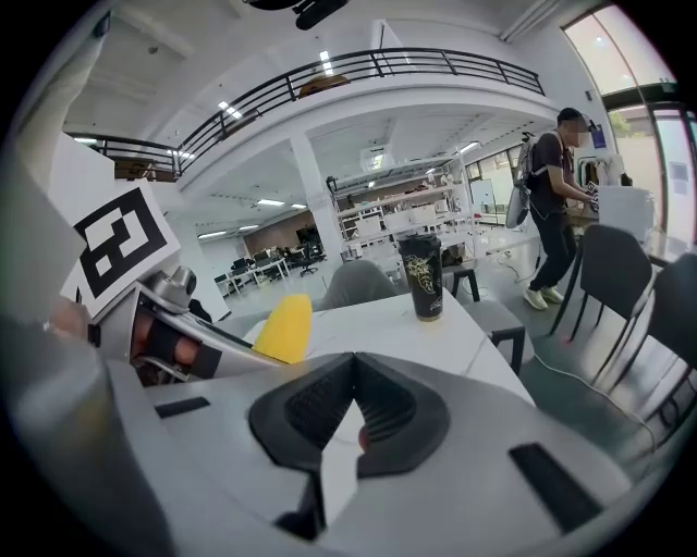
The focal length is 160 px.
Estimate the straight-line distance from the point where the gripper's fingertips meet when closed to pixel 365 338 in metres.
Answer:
0.281

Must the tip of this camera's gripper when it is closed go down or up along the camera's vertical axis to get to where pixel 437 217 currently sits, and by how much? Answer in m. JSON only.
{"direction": "up", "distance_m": 0.858}

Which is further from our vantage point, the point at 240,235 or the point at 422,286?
the point at 240,235

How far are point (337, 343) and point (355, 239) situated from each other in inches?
78.25

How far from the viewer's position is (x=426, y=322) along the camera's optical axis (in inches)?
13.94

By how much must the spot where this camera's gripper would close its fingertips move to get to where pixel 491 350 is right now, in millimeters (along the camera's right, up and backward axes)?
(248, -80, -116)

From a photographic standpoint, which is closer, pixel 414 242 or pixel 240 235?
pixel 414 242

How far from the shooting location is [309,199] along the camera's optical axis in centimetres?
201.2

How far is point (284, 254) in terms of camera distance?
18.758 feet

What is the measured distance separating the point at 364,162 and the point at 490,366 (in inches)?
100.63

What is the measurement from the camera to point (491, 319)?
627 mm

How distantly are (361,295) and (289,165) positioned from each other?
3483 mm

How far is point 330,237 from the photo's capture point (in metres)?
2.158

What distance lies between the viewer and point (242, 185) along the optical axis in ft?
9.766

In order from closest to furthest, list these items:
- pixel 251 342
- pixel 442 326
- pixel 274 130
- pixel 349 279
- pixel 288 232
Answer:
pixel 442 326 → pixel 251 342 → pixel 349 279 → pixel 274 130 → pixel 288 232

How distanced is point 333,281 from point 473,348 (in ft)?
2.368

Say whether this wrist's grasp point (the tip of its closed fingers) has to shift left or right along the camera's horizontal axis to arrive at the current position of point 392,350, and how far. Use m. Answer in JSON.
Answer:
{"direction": "right", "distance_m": 0.086}

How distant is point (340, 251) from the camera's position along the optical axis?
87.34 inches

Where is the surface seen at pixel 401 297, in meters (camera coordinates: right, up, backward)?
(0.146, -0.070, -0.490)

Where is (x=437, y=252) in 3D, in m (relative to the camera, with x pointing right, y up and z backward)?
(0.162, 0.042, -0.297)

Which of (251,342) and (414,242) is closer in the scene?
(414,242)

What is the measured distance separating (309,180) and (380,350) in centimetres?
222.7

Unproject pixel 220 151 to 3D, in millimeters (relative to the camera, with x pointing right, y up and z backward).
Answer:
(-1976, 1834, -1704)

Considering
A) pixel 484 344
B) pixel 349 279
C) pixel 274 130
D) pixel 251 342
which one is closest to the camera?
pixel 484 344

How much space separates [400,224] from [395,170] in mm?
800

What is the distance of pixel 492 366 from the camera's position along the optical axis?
0.646 ft

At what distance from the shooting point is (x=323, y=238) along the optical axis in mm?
2170
